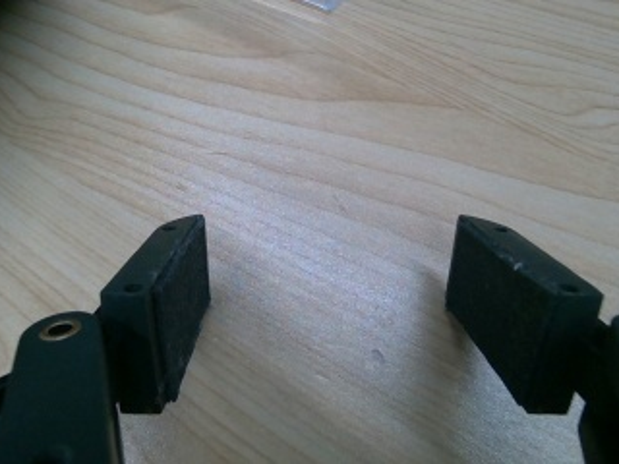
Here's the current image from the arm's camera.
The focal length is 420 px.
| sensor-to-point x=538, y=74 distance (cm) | 15.0 |
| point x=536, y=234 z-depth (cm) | 11.8 |
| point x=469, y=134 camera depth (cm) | 13.5 |
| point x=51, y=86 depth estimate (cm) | 13.9 |
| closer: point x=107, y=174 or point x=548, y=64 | point x=107, y=174 |
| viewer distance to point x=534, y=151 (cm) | 13.2 |
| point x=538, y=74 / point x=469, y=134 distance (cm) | 4.1 |
